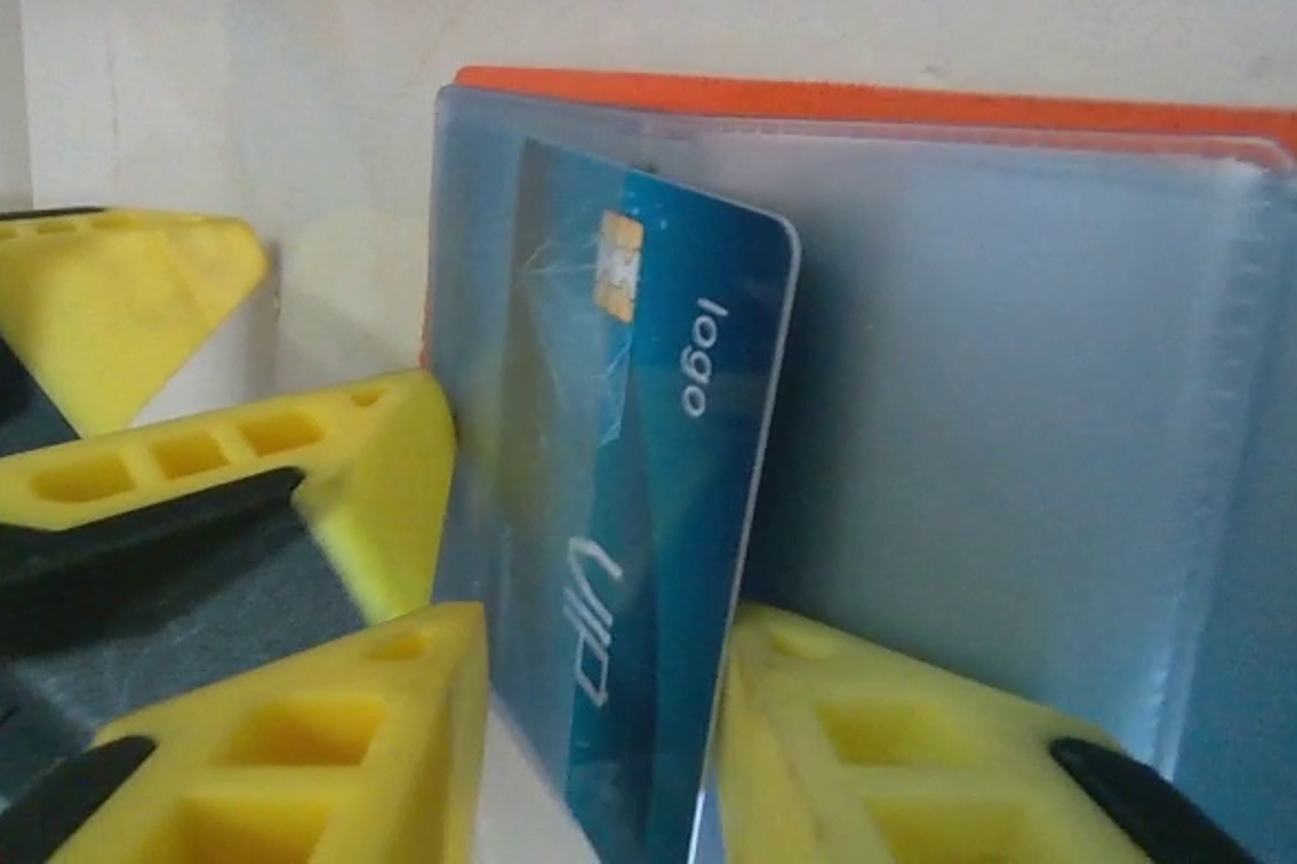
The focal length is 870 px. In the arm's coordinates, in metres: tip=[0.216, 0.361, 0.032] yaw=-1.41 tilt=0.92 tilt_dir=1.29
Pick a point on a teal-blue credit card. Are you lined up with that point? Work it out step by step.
Teal-blue credit card: pixel (648, 511)
Spot straight below the gripper: (603, 642)
Gap right in the image ~ 0.006 m
Gap up in the image ~ 0.016 m
Image right, in the arm's axes = (cos(yaw), sin(yaw)) = (cos(-1.41), sin(-1.41)) = (0.160, -0.987)
Image up, in the arm's axes = (-sin(yaw), cos(yaw)) = (0.987, 0.160)
Move = gap right * image right + gap up * image up = 0.006 * (0.160, -0.987) + 0.016 * (0.987, 0.160) = (0.017, -0.003) m
New position = tip + move = (0.216, 0.361) + (0.017, -0.003) = (0.233, 0.358) m
Length of the move = sqrt(0.017**2 + (-0.003)**2) = 0.017 m
Lined up (within 0.02 m)? 0.017 < 0.02, so yes
